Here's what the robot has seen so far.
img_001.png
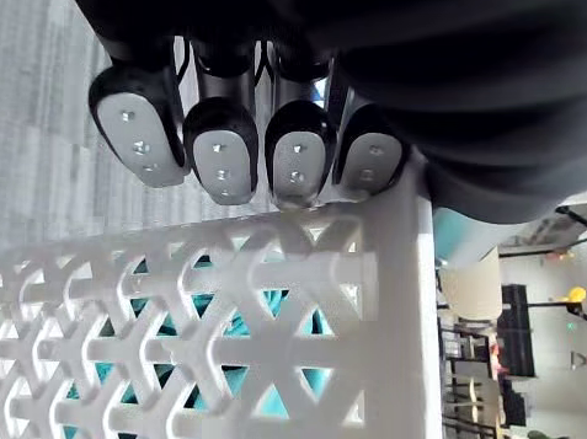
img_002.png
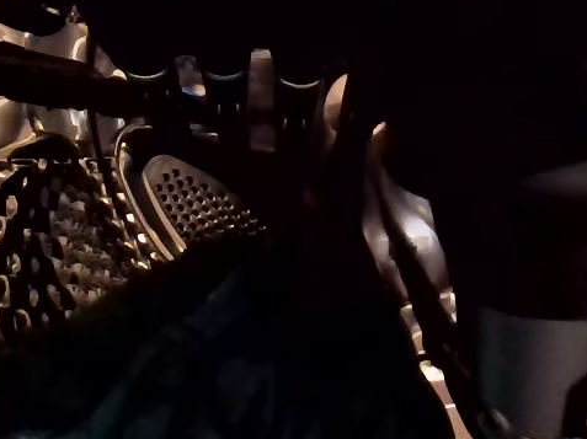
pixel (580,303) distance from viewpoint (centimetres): 13
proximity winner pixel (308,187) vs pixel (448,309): pixel (308,187)
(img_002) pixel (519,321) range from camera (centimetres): 14
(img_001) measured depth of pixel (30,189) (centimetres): 67
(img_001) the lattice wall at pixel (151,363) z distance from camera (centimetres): 13
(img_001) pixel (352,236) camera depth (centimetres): 10
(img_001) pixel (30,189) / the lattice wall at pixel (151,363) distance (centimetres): 69
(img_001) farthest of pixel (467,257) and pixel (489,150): pixel (467,257)
